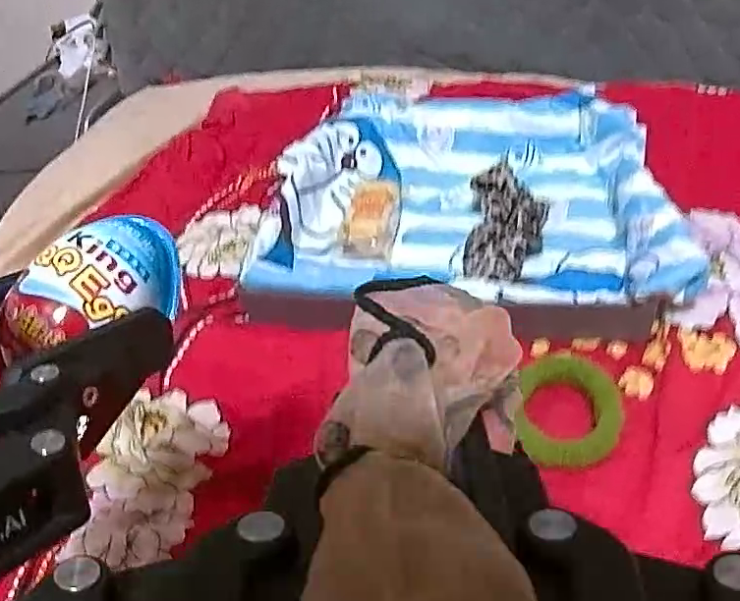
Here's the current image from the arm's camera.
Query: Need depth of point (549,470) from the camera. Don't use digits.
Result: Thirty-two centimetres.
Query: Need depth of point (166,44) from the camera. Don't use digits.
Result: Eighty-seven centimetres.
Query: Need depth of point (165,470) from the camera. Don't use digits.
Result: Thirty-eight centimetres.
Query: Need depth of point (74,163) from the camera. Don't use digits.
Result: Seventy-one centimetres.
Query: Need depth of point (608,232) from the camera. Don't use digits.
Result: Forty-six centimetres.
